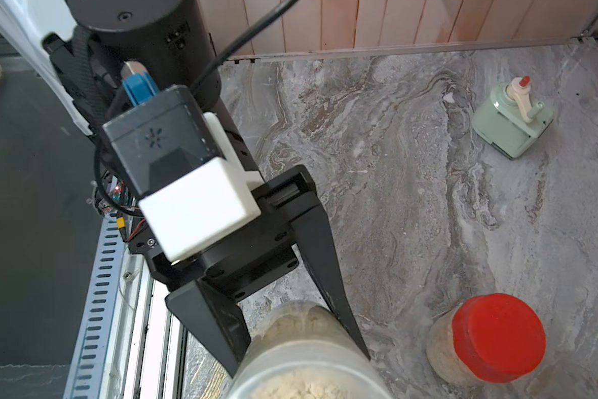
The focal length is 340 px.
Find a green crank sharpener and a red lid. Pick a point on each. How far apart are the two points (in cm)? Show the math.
Green crank sharpener: at (509, 122), depth ≈ 46.7 cm
Red lid: at (498, 331), depth ≈ 29.1 cm
Difference in the image plane ≈ 25.2 cm
Depth difference = 46.7 - 29.1 = 17.6 cm
Distance = √(difference in the image plane² + depth difference²) = √(25.2² + 17.6²) = 30.7 cm
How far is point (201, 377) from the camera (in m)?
0.41
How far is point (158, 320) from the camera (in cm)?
43.7
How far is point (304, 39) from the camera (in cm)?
66.2
